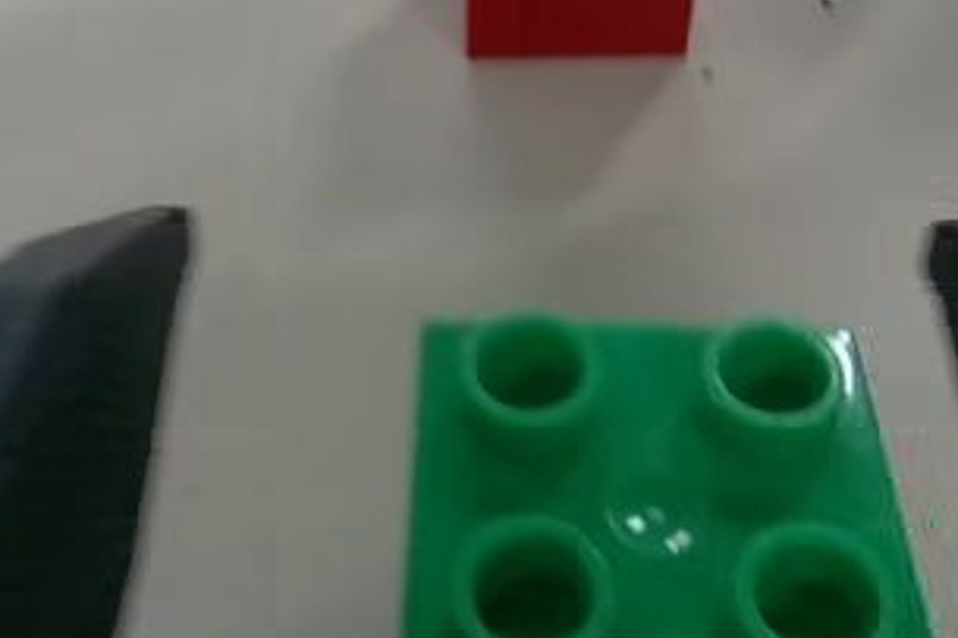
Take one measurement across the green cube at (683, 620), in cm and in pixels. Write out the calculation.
Real span ≈ 3.4 cm
Opposite edges: (403, 620), (931, 620)
Span in the image = 931 - 403 = 528 px
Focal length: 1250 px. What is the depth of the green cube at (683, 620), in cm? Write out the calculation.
Distance from the camera = focal length × real span / span in the image = 1250 × 3.4 / 528 = 8.0 cm
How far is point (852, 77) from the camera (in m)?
0.17
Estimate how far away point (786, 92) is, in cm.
16.8
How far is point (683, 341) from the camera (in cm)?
9.1
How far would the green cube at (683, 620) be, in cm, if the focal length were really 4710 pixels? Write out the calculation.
Distance from the camera = focal length × real span / span in the image = 4710 × 3.4 / 528 = 30.3 cm
